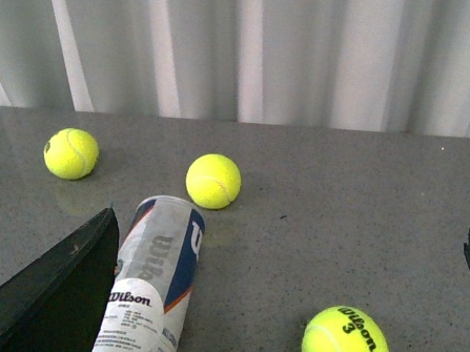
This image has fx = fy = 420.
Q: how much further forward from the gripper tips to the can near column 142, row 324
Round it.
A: 0.12 m.
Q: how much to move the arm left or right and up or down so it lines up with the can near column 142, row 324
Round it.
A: Left 0.09 m / down 0.21 m.
